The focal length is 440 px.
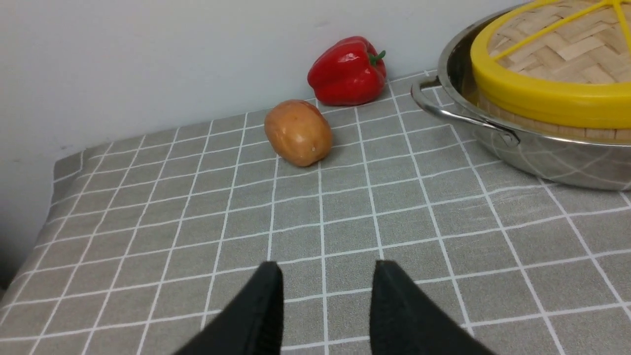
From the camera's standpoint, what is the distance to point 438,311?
0.089m

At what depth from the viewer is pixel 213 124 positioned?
59.5 centimetres

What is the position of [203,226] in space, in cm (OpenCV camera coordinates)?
(-10.9, 4.2, 42.8)

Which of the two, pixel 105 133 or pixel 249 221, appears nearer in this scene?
pixel 249 221

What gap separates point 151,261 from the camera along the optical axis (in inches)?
15.93

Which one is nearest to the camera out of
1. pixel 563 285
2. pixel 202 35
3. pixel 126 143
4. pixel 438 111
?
pixel 563 285

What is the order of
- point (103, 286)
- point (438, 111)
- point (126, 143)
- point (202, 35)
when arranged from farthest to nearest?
point (126, 143)
point (202, 35)
point (103, 286)
point (438, 111)

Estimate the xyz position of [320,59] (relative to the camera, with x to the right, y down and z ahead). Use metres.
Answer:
(0.003, -0.146, 0.526)

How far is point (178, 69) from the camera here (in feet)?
1.852

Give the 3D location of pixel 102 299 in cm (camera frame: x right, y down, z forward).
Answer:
(-18.3, 9.9, 38.0)

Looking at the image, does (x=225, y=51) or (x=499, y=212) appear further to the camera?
(x=225, y=51)

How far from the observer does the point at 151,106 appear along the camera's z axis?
0.597 metres

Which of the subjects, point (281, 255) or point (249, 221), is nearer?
point (281, 255)

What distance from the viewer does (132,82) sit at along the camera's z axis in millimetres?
574

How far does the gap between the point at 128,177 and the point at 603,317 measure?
1.607 feet

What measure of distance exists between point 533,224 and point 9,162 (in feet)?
2.242

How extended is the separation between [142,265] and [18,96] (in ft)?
1.125

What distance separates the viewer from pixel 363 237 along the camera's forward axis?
1.201 ft

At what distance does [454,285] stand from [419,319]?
0.793ft

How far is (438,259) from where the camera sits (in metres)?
0.331

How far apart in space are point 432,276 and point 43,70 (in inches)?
20.81

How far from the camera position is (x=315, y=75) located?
532 millimetres

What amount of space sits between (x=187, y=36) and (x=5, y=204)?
421 millimetres
